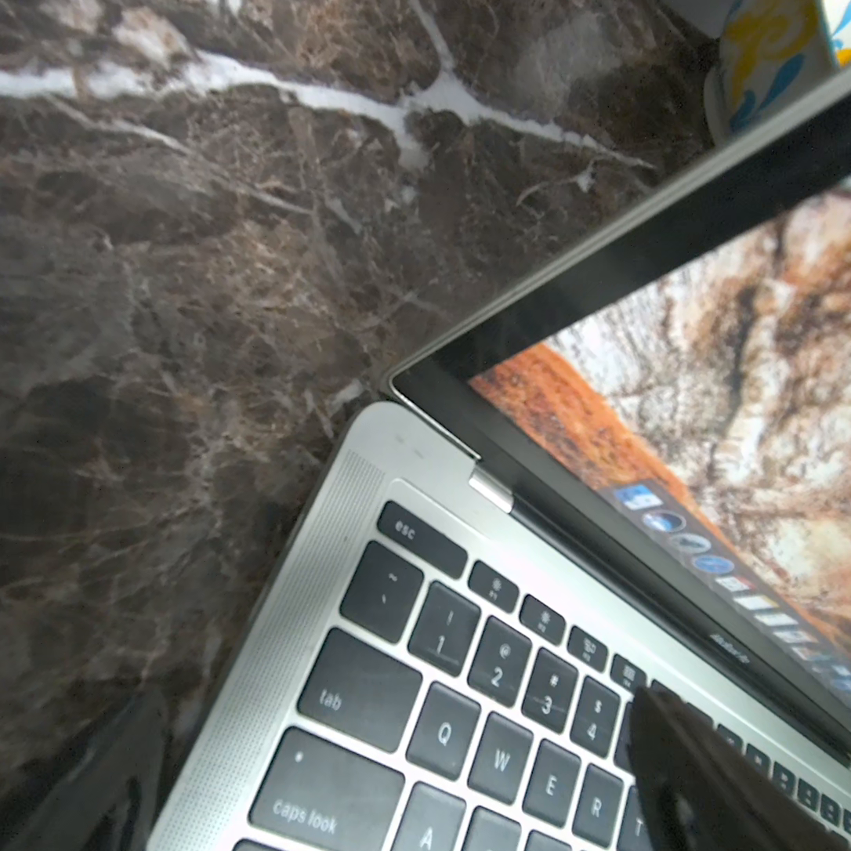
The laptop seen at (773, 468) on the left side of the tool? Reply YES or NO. NO
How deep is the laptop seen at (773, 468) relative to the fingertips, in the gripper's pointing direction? 3.0 cm
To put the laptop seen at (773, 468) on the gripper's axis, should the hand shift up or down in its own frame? up
